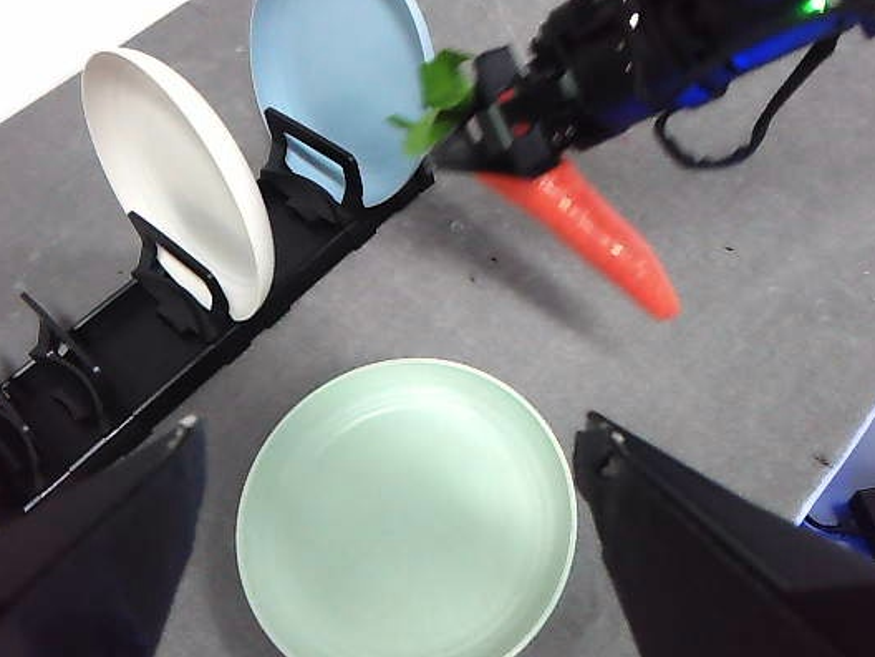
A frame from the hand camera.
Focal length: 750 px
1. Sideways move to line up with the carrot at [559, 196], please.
right by 8.9 cm
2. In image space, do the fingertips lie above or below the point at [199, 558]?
above
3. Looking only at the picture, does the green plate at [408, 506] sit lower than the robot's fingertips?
yes
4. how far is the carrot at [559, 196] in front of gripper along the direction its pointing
27.9 cm
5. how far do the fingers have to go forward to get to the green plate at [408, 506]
27.6 cm
